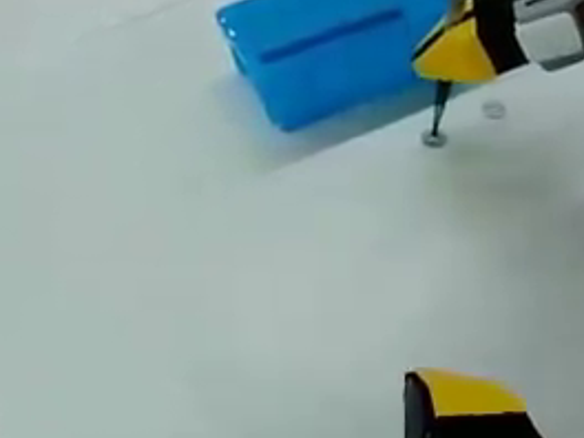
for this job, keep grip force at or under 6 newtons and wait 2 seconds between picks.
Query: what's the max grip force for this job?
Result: 6 newtons
Query: the depth at pixel (x=133, y=228)? Answer in centimeters. A rough figure will do. Just the number.
Result: 27
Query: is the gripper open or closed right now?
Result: it looks open
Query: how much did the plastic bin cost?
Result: can't tell from the photo
Query: How far is it from pixel (x=133, y=228) over to the small washer at (x=436, y=138)? Answer in centimeters. A rough figure will do. Just the number.
Result: 19
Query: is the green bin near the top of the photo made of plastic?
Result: the bin near the top is actually blue, not green, and it does look like plastic.
